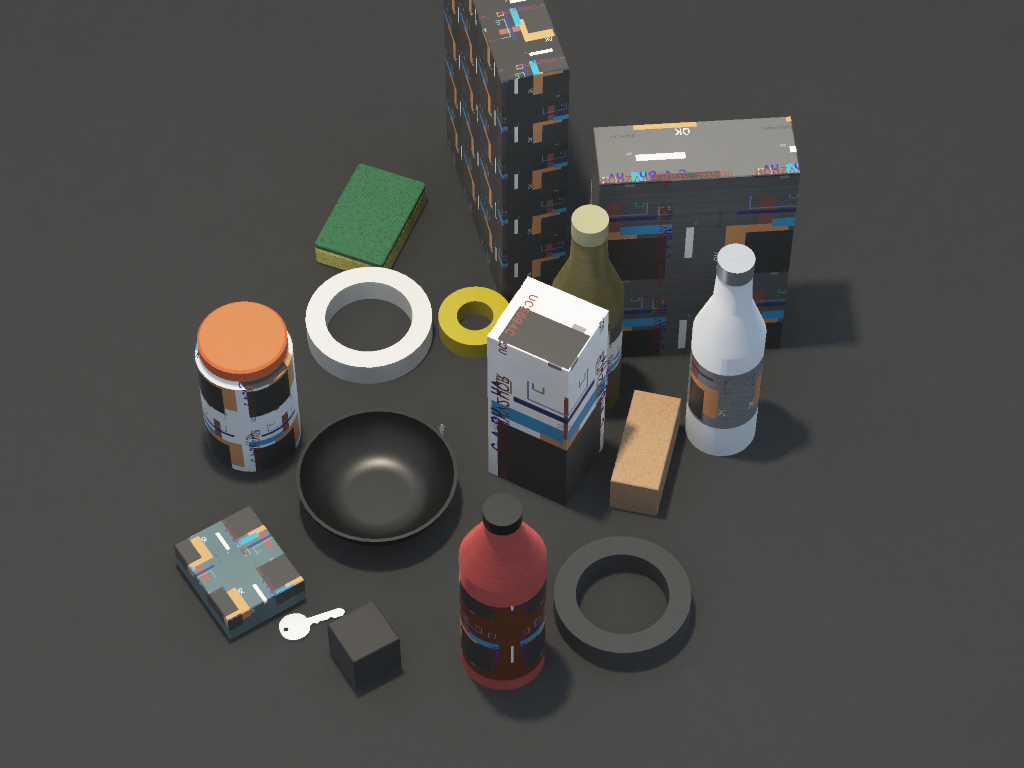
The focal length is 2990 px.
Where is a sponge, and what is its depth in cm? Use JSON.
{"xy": [370, 220], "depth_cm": 265.0}
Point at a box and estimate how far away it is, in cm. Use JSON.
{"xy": [510, 133], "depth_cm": 244.0}
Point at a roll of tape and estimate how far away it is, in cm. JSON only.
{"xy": [466, 307], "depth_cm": 261.0}
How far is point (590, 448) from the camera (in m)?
2.500
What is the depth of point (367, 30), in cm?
282.0
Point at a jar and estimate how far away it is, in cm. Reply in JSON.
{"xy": [248, 386], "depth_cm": 242.1}
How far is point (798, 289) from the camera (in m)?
2.637
